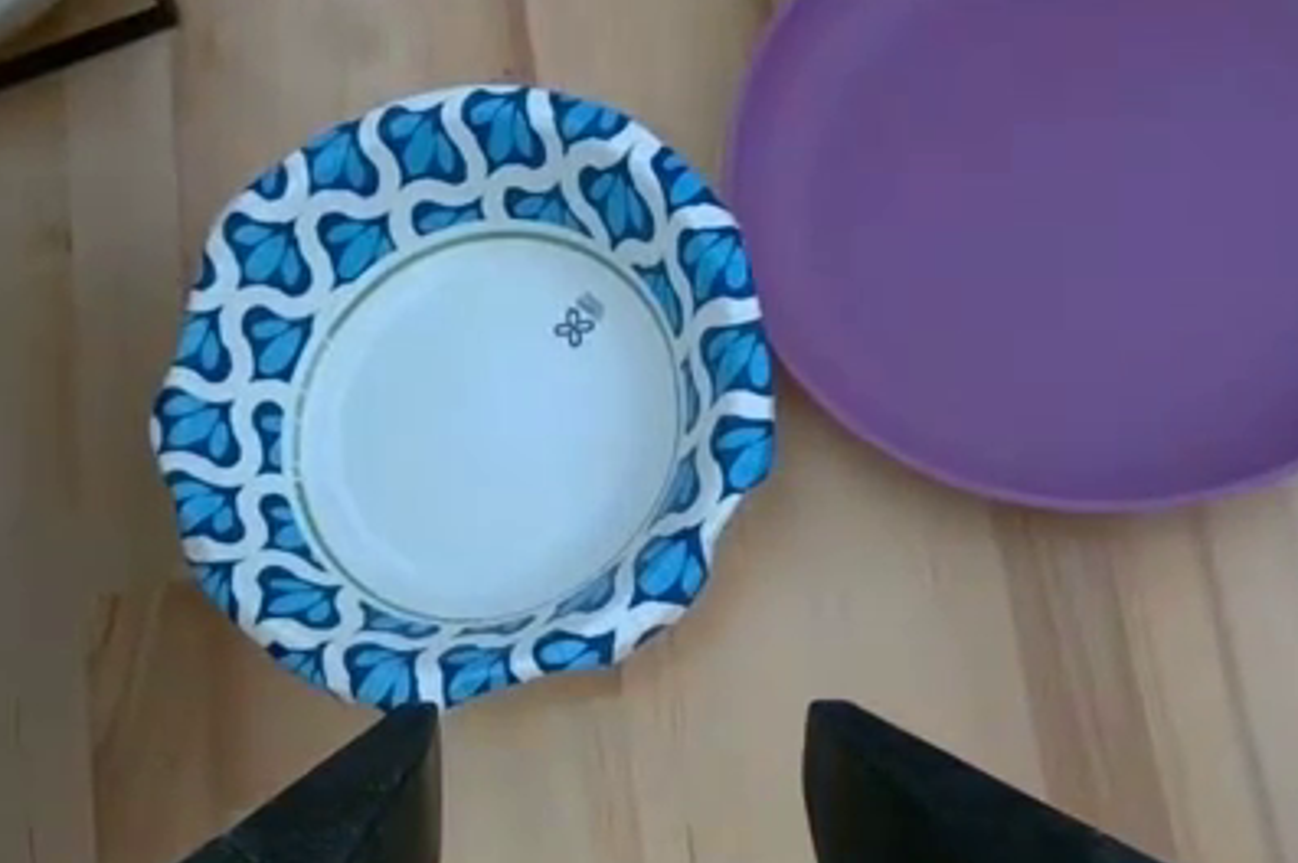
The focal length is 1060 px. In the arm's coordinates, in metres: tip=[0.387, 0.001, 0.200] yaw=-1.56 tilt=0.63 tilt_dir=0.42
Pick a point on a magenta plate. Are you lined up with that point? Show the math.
Magenta plate: at (1136, 191)
Where the gripper would land if lowered straight down: (778, 772)
Gap right in the image ≈ 0.107 m
Gap up in the image ≈ 0.159 m
Image right, in the arm's axes = (cos(yaw), sin(yaw)) = (cos(-1.56), sin(-1.56)) = (0.011, -1.000)
Image up, in the arm's axes = (-sin(yaw), cos(yaw)) = (1.000, 0.011)
Move = gap right × image right + gap up × image up = 0.107 × (0.011, -1.000) + 0.159 × (1.000, 0.011) = (0.160, -0.105) m
Goal = tip + move = (0.387, 0.001) + (0.160, -0.105) = (0.547, -0.104) m
Distance to move = √(0.160² + (-0.105)²) = 0.191 m
Lined up (within 0.02 m)? 0.191 ≥ 0.02, so no
